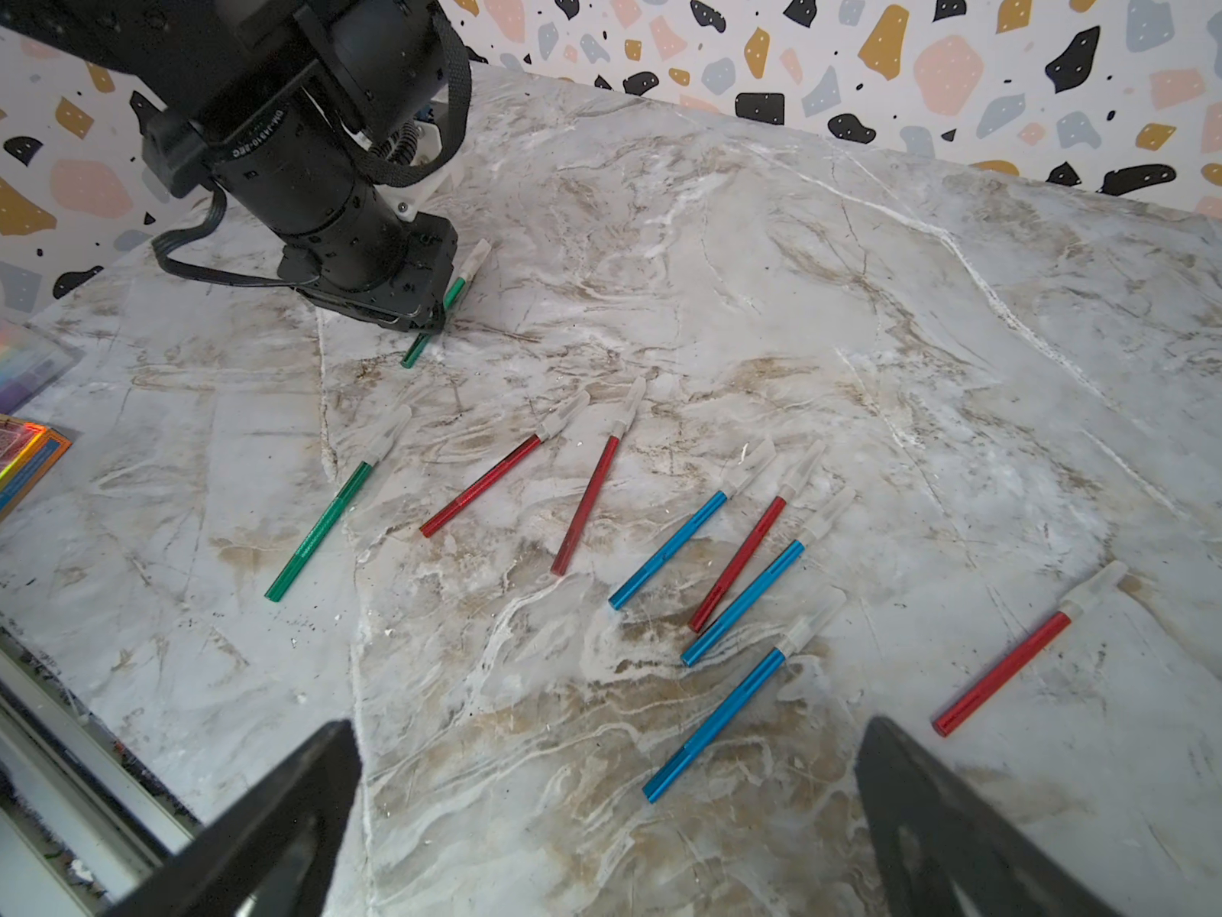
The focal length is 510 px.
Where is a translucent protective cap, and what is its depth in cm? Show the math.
Position in the image: (561, 415)
Endpoints: (539, 437), (586, 390)
Apparent span = √((586 - 539)² + (437 - 390)²) = 66 px
Real span ≈ 4.7 cm
Distance = focal length · real span / apparent span = 510 · 4.7 / 66 = 36.3 cm
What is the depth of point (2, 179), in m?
0.465
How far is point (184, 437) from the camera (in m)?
0.379
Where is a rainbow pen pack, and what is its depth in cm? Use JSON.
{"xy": [1, 361], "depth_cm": 40.7}
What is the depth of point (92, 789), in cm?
26.6
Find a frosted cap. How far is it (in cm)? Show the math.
Position in the image: (739, 475)
Endpoints: (723, 493), (773, 443)
Apparent span = √((773 - 723)² + (493 - 443)²) = 71 px
Real span ≈ 4.5 cm
Distance = focal length · real span / apparent span = 510 · 4.5 / 71 = 32.3 cm
